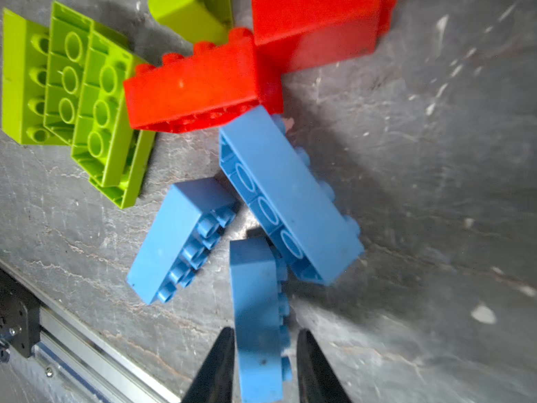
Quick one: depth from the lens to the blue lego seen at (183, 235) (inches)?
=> In camera coordinates, the blue lego seen at (183, 235) has a depth of 4.1 inches.
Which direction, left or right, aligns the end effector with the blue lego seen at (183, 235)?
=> Measured against the claw, the blue lego seen at (183, 235) lies left.
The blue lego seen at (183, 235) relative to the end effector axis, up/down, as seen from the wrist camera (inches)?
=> The up/down offset of the blue lego seen at (183, 235) from the tool axis, in the end effector's frame, is 1.2 inches up.
